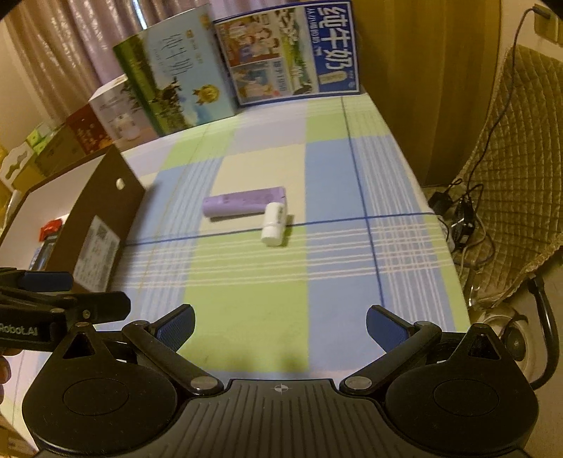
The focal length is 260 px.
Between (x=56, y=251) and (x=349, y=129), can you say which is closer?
(x=56, y=251)

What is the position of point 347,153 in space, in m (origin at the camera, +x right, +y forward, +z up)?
(0.101, 0.386, 0.140)

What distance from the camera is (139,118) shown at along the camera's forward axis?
50.8 cm

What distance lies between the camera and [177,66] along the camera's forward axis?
41.7cm

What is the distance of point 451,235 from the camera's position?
1.942 ft

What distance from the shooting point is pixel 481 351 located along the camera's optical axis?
6.5cm

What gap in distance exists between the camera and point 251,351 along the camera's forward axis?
0.242 m

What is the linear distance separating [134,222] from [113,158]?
117 millimetres

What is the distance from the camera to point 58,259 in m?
0.231

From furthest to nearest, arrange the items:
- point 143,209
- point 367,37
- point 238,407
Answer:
point 367,37
point 143,209
point 238,407

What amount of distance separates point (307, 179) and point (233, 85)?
0.328 m

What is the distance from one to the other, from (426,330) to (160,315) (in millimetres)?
291

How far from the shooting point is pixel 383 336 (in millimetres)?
111

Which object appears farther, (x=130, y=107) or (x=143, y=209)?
(x=130, y=107)

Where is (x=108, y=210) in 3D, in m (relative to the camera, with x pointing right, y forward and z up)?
(-0.262, 0.332, 0.049)

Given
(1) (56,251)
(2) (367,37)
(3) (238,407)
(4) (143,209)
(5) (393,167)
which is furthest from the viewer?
(2) (367,37)

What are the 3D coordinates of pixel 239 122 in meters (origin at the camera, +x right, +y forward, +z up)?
(-0.091, 0.513, 0.256)

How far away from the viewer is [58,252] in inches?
9.14

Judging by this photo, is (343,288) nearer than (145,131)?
Yes

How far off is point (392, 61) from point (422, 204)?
461mm

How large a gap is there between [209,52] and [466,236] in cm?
70.7

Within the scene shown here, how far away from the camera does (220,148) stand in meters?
0.464

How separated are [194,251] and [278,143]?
237mm
